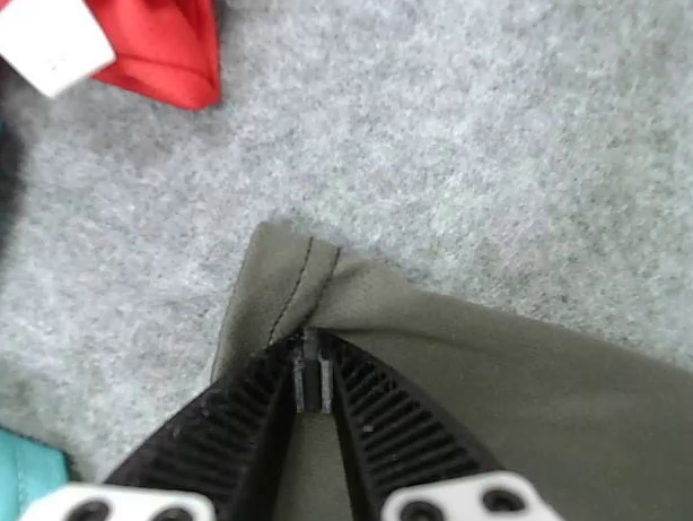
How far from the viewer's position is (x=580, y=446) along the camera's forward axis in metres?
0.127

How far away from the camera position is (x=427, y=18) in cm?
11.4

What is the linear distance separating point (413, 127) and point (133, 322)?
0.079m

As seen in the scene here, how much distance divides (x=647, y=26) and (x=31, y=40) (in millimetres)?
126

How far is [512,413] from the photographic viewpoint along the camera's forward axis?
0.126 metres

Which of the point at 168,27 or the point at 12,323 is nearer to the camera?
the point at 168,27

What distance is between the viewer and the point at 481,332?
123 millimetres

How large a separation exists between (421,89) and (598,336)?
0.073 metres

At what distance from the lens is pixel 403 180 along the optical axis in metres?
0.119

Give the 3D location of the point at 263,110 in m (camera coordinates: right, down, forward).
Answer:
(-0.019, -0.034, 0.115)

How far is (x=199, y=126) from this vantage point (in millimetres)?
114

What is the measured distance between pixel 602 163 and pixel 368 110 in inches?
2.19

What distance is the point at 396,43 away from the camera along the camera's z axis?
0.376 feet

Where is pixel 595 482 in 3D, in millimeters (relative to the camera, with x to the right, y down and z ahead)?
(61, 54, 128)

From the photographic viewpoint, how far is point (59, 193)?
4.51 inches

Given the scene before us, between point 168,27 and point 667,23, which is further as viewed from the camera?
point 667,23

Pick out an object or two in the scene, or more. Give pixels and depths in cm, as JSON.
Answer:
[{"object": "olive shirt", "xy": [461, 363], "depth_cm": 12.5}]

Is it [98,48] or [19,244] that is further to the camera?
[19,244]
